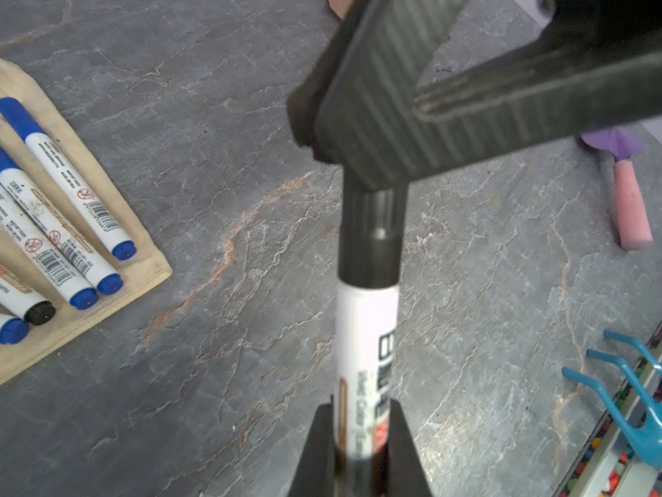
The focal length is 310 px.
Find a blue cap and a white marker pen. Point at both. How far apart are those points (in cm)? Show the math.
Blue cap: pixel (11, 108), depth ≈ 21.0 cm
White marker pen: pixel (51, 157), depth ≈ 20.5 cm
Offset in the image plane ≈ 4.7 cm
Depth offset = 21.0 - 20.5 = 0.5 cm
Straight-line distance = √(offset in the image plane² + depth offset²) = √(4.7² + 0.5²) = 4.7 cm
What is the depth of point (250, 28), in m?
0.335
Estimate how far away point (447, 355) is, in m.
0.240
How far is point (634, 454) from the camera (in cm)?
24.9
